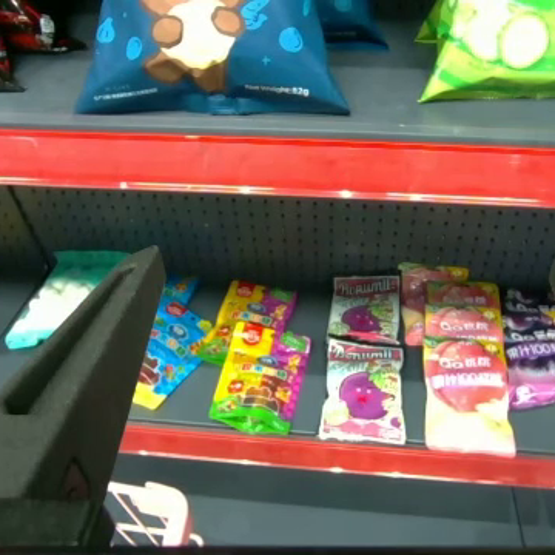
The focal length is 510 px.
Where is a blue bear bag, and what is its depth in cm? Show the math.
Position in the image: (208, 56)
Edge pixels: (94, 57), (326, 57)
Apparent size = 326 - 94 = 232 px
True size ≈ 17.2 cm
Distance from the camera = focal length · true size / apparent size = 510 · 17.2 / 232 = 37.8 cm
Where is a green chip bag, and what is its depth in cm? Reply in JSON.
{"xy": [528, 48], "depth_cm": 38.7}
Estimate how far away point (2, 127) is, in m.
0.395
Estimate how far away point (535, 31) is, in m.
0.384
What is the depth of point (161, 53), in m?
0.360
